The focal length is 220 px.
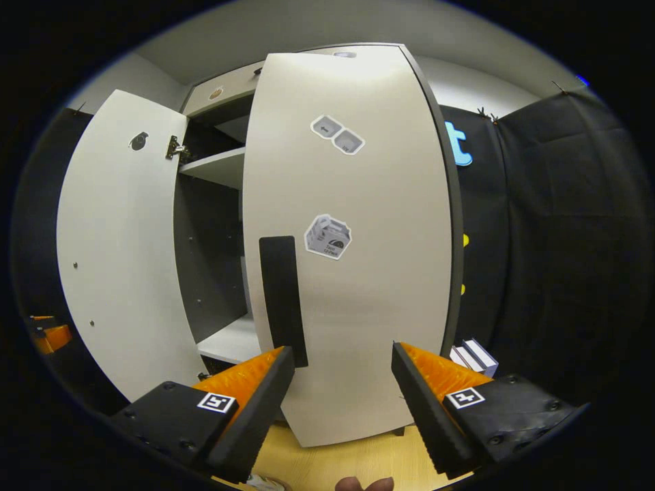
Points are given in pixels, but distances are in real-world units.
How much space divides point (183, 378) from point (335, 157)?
1.780ft

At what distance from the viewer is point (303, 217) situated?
265mm

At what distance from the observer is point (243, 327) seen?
0.54 metres

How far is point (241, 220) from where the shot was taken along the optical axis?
2.195 ft

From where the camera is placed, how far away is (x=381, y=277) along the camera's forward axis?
0.869 ft

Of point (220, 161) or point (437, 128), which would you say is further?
point (220, 161)

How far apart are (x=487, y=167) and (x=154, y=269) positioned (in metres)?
1.30

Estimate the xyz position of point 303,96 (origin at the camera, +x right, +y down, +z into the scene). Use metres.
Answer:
(-0.039, -0.257, 0.259)

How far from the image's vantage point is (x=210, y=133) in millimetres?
449

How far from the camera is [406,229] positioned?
26.0cm

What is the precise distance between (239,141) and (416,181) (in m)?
0.61

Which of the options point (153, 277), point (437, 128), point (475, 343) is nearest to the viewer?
point (437, 128)

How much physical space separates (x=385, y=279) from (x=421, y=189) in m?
0.14

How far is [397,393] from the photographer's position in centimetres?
27.5

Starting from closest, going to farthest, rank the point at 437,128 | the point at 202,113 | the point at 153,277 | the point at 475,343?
1. the point at 437,128
2. the point at 153,277
3. the point at 202,113
4. the point at 475,343

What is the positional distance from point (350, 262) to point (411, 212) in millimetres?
105

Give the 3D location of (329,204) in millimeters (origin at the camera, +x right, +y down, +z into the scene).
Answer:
(2, -56, 263)

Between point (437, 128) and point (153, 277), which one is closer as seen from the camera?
point (437, 128)

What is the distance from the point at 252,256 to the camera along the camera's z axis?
0.27 metres

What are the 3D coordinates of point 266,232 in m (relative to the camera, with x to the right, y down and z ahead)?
(-0.077, -0.019, 0.268)

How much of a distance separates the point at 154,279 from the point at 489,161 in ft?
4.41

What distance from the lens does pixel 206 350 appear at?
379 mm

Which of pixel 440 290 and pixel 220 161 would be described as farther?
pixel 220 161
